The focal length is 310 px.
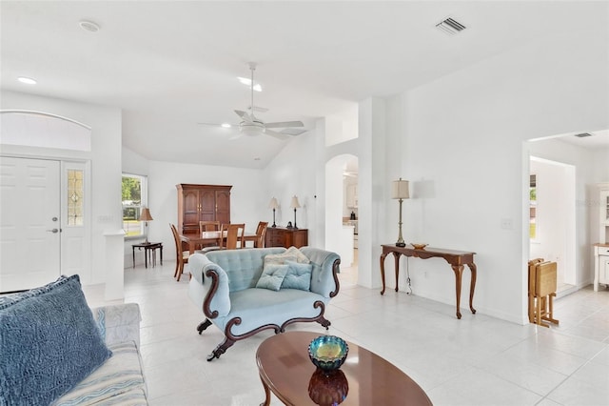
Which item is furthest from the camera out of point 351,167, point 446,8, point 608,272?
point 351,167

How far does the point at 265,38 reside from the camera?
3.27m

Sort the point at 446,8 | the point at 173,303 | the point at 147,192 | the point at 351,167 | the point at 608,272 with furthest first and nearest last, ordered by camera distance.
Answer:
the point at 351,167 > the point at 147,192 > the point at 608,272 > the point at 173,303 > the point at 446,8

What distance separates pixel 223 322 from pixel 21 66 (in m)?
4.16

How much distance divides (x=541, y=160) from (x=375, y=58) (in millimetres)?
3290

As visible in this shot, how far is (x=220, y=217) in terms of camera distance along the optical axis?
8.32m

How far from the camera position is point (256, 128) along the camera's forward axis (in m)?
3.87

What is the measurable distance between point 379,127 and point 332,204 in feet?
6.64

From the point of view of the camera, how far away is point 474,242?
4.02 m

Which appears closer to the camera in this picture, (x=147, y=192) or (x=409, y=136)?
(x=409, y=136)

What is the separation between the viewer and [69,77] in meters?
4.20

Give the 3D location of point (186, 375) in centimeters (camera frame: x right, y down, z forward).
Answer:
(-94, 137, 244)

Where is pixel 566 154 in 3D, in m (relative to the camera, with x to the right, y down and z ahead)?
(4.35, -0.80, 5.07)

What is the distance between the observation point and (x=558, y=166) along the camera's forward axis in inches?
218

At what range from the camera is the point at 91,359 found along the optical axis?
5.41 feet

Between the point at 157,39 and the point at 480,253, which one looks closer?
the point at 157,39

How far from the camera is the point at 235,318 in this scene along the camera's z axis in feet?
9.02

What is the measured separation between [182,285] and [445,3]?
17.4ft

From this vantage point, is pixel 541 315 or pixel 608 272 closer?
pixel 541 315

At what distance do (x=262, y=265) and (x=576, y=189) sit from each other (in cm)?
565

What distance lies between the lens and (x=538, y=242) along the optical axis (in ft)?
19.1

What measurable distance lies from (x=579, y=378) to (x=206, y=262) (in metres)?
3.26

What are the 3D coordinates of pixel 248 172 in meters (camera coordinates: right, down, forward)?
(-1.69, -0.91, 9.27)
